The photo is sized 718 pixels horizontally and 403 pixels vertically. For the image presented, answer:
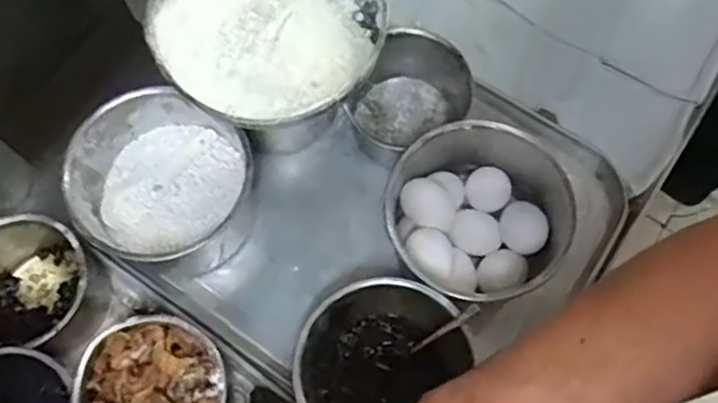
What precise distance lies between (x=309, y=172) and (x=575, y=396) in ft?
1.226

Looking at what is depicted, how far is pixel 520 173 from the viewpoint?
24.20 inches

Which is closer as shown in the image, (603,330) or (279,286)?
(603,330)

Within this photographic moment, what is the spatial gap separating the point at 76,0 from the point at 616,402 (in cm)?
69.4

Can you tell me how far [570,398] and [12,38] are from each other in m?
0.712

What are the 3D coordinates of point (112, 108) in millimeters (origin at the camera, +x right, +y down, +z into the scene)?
(-217, -82, 570)

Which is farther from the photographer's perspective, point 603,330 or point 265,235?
point 265,235

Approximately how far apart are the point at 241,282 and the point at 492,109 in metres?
0.313

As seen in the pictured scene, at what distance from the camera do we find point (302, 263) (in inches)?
24.93

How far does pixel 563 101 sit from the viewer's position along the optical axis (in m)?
0.698

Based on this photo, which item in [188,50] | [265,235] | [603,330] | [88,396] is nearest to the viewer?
[603,330]

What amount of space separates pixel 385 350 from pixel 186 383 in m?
0.176

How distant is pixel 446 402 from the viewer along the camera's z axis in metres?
0.393

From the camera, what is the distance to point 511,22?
724 millimetres

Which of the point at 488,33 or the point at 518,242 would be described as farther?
the point at 488,33

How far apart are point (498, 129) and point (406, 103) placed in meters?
0.147

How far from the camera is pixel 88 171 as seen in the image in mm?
586

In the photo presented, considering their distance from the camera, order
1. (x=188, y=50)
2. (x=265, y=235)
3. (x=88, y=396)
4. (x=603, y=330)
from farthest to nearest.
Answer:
(x=265, y=235), (x=188, y=50), (x=88, y=396), (x=603, y=330)

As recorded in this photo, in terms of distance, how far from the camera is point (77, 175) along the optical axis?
55.6 centimetres

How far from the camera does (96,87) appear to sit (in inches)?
31.83

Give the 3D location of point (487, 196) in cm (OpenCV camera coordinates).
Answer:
(12.3, -0.4, 62.0)

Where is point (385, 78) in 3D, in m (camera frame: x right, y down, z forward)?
(0.028, -0.131, 0.686)

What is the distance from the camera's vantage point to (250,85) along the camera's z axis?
1.830ft
